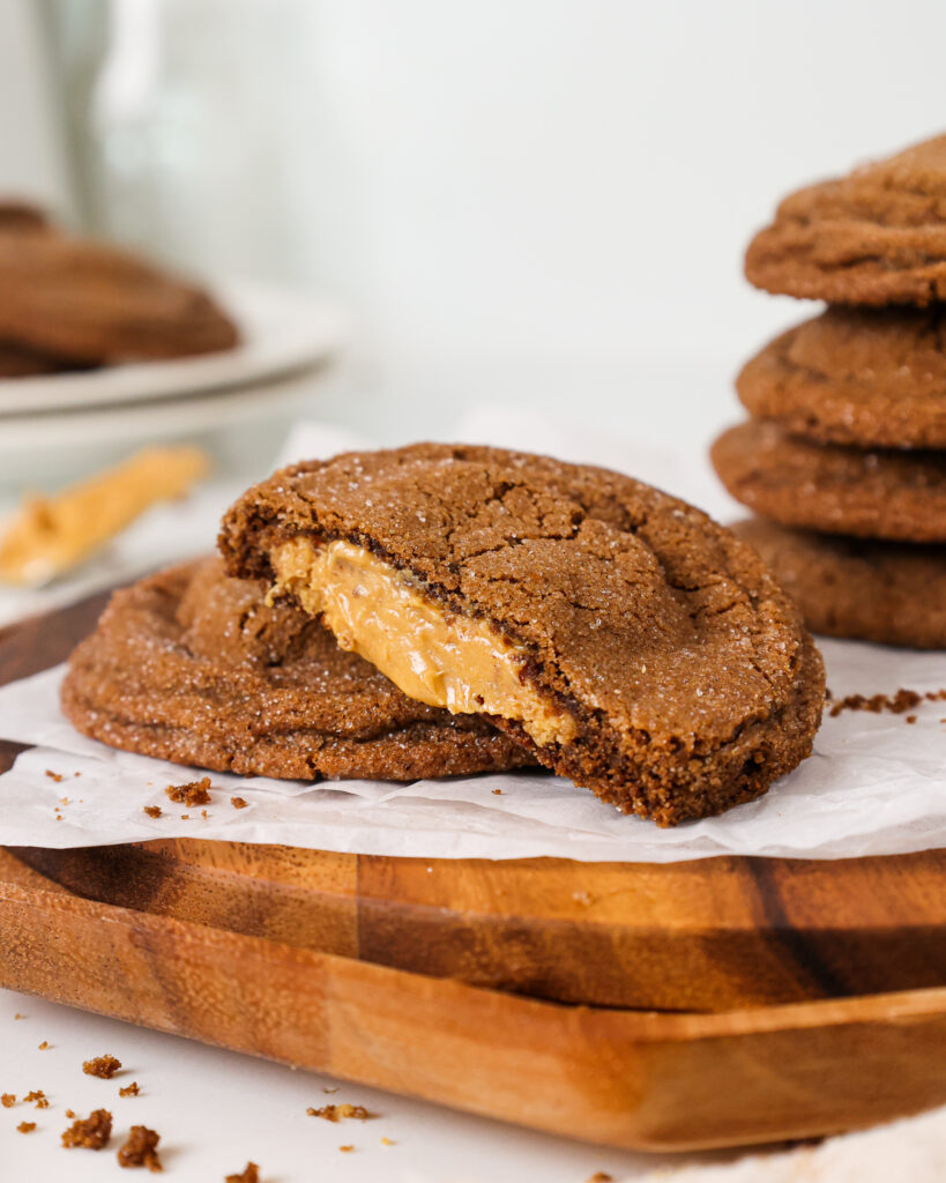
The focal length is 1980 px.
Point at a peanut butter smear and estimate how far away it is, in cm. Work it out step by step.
Pixel: (414, 637)
Edges: (275, 549), (573, 736)
Apparent size = sqrt((573 - 275)^2 + (736 - 549)^2) = 352 px
True size ≈ 5.2 cm
Distance from the camera = focal length * true size / apparent size = 1980 * 5.2 / 352 = 29.2 cm
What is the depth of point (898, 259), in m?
0.33
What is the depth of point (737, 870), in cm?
26.9
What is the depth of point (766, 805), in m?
0.28
